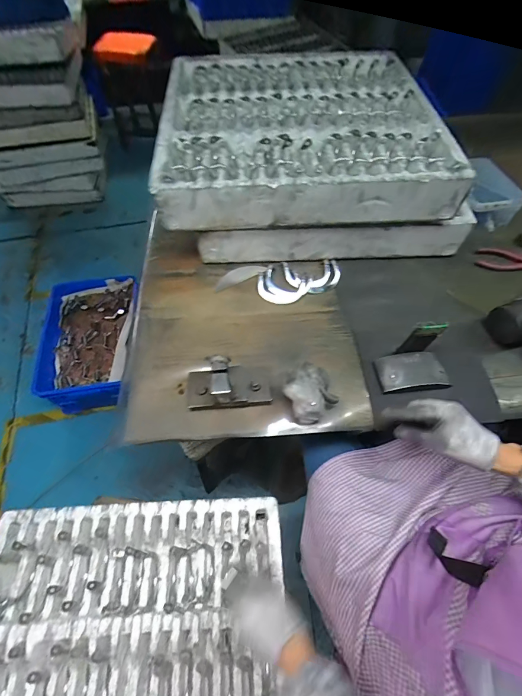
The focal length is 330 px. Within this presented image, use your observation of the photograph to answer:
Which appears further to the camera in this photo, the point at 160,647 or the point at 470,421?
the point at 160,647

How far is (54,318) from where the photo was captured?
55.61 inches

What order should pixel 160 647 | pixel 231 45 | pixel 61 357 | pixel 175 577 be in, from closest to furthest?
pixel 160 647 → pixel 175 577 → pixel 61 357 → pixel 231 45

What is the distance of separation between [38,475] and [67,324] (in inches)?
23.57

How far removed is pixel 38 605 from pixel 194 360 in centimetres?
54.4

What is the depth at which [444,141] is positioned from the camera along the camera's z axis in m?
0.617

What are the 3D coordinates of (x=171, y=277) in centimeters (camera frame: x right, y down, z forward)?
(-18.6, -14.7, 69.0)

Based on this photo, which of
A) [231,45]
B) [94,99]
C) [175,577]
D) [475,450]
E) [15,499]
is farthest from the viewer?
[94,99]

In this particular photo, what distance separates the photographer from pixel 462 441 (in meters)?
0.422

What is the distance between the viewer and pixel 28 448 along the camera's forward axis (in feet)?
4.165

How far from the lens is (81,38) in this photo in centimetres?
175.7

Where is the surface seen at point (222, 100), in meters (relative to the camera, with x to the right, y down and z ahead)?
(-0.082, -0.530, 0.712)

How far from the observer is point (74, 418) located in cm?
131.3

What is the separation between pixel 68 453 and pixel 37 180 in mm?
1591

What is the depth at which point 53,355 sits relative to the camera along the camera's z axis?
53.04 inches

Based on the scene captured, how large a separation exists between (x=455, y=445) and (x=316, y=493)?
0.241 metres

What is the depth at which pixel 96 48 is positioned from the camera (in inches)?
72.78

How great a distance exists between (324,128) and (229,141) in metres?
0.187

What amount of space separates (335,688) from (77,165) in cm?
231.8

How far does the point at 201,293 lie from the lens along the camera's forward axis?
66.1 cm

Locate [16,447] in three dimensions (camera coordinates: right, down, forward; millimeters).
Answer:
(-939, 380, 1276)

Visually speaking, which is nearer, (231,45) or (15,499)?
(15,499)

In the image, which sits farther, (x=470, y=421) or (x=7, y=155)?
(x=7, y=155)
